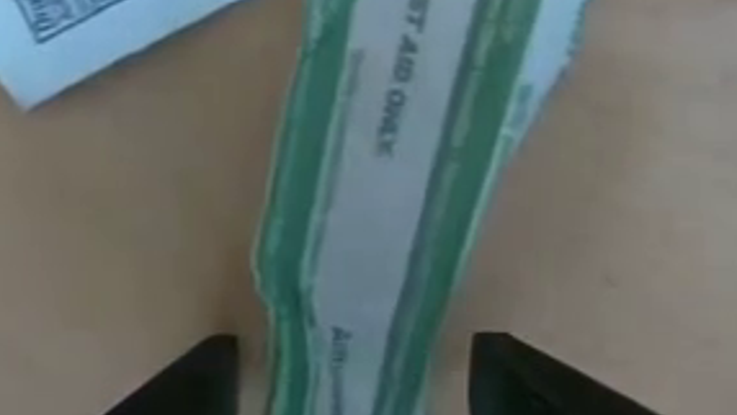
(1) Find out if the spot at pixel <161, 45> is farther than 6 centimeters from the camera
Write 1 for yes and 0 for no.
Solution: 1
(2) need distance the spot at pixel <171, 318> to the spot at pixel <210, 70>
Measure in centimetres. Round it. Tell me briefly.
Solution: Roughly 3 centimeters in a straight line.
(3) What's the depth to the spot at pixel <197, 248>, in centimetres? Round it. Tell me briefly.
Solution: Around 10 centimeters.
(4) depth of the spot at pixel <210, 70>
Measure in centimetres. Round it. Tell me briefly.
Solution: 9 centimeters.
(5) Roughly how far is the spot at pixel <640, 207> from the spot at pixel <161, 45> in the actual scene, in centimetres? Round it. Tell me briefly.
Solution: About 6 centimeters, straight-line.
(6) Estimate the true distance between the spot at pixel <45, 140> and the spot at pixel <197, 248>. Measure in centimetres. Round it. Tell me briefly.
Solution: About 2 centimeters apart.
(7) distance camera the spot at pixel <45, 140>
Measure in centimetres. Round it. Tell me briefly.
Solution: It's about 9 centimeters away.
